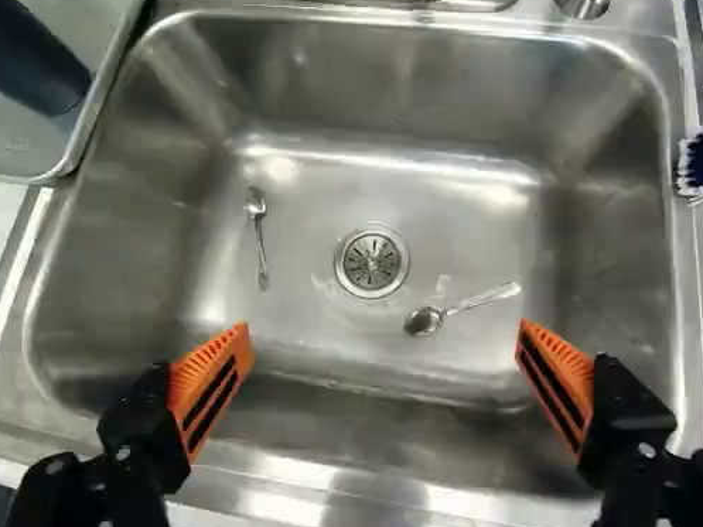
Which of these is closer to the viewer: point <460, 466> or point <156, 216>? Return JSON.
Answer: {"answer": "point <460, 466>"}
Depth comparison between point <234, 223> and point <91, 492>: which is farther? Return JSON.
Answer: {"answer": "point <234, 223>"}
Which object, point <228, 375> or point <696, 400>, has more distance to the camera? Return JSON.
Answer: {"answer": "point <696, 400>"}
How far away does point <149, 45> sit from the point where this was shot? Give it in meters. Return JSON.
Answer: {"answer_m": 0.373}
